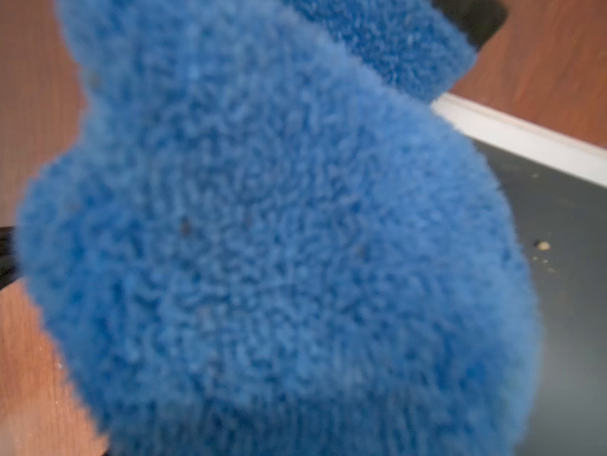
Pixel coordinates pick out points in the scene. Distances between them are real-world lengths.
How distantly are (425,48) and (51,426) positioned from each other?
0.240 meters

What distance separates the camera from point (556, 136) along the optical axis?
75 mm

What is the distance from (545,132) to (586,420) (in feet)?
0.328

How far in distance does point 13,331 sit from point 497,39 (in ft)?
0.767

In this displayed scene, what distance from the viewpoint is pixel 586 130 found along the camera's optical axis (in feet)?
0.243

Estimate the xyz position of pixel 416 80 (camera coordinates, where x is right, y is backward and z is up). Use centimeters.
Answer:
(3.4, -7.4, 4.1)

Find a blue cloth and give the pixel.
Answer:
(270, 236)

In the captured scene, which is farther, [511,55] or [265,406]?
[511,55]

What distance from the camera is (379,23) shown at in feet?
0.232

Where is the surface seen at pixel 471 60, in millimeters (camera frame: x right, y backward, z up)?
(47, -70, 44)

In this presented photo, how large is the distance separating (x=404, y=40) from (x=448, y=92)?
0.070 ft

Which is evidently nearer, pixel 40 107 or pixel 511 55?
pixel 511 55

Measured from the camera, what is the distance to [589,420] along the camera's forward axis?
0.092 metres

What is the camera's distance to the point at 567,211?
7.9 cm

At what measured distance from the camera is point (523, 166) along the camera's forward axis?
7.9 centimetres

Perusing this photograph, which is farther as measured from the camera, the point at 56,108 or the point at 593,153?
the point at 56,108

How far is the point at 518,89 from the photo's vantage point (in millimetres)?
75

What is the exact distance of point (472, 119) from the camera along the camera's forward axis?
79mm
